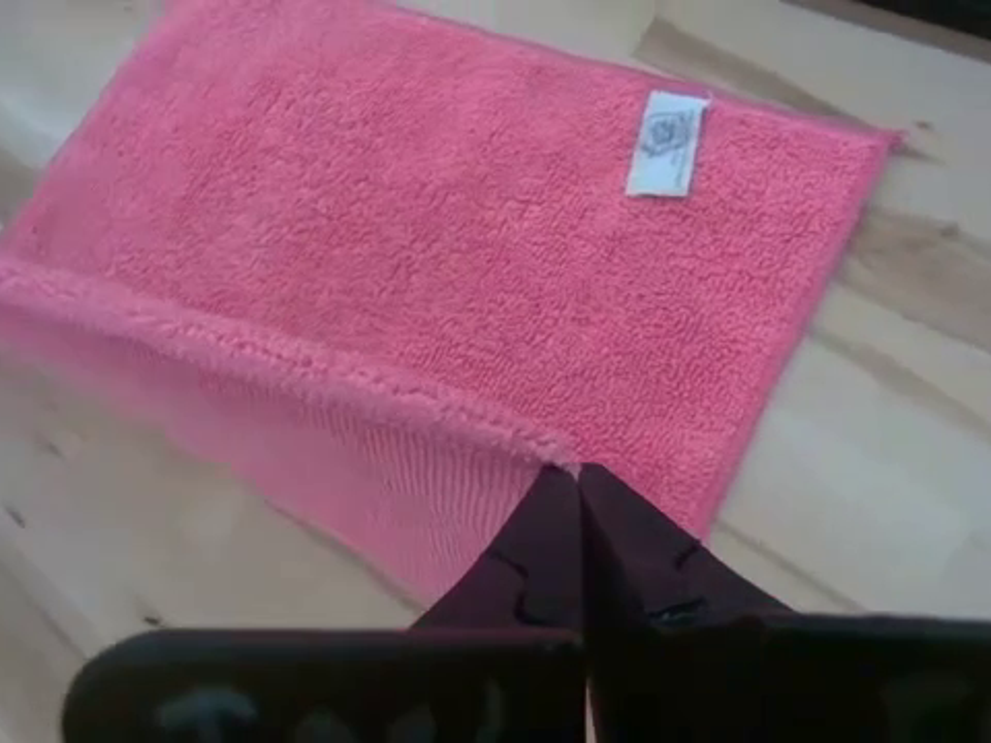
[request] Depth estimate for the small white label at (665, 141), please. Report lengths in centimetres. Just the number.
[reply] 22.5
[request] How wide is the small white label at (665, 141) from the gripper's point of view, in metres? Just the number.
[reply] 0.019
